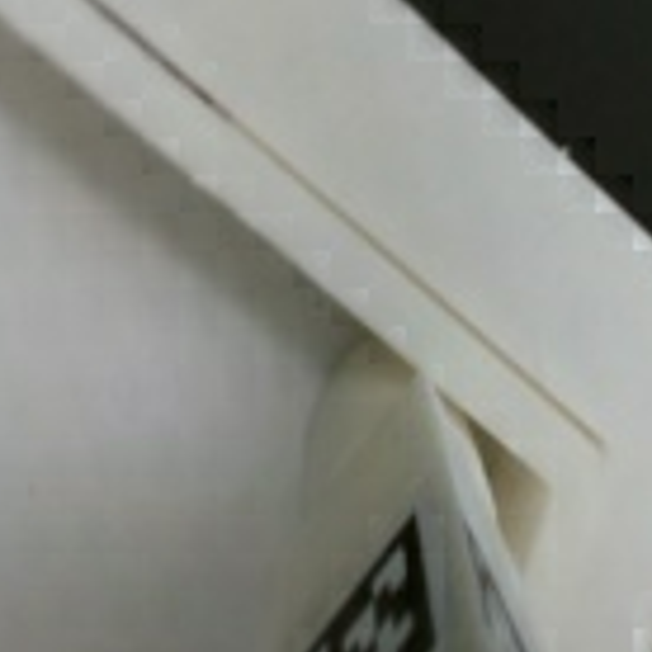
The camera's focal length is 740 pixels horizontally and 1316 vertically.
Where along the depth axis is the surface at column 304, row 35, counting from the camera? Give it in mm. 110 millimeters
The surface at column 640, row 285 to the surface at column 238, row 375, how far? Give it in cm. 7.5 centimeters
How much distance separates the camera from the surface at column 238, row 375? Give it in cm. 14.7 centimeters
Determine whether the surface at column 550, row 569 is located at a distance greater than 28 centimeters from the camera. no
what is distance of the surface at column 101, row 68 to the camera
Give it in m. 0.111 meters
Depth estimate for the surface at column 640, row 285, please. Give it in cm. 11.7 centimeters
